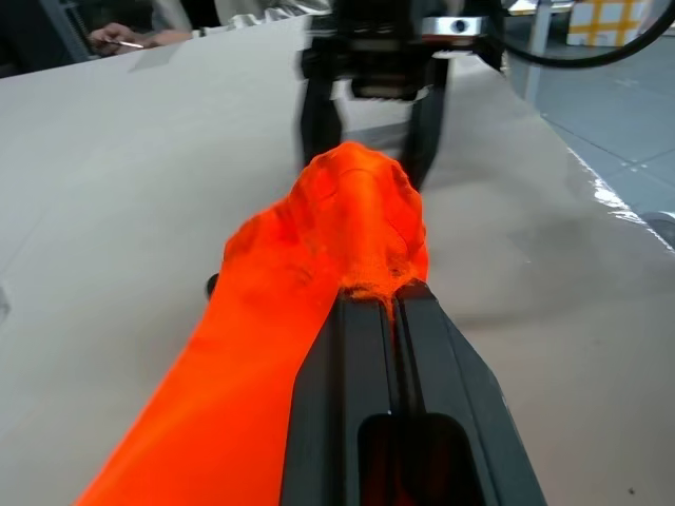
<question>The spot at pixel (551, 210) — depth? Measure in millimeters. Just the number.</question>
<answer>228</answer>
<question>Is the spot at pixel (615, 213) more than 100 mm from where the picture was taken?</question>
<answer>yes</answer>
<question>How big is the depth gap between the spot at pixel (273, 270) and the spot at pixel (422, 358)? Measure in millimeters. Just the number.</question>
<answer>85</answer>
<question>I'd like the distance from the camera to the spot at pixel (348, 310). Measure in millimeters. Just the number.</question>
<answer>76</answer>
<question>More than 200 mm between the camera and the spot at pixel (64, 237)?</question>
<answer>yes</answer>
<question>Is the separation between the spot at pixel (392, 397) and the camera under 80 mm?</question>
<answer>yes</answer>
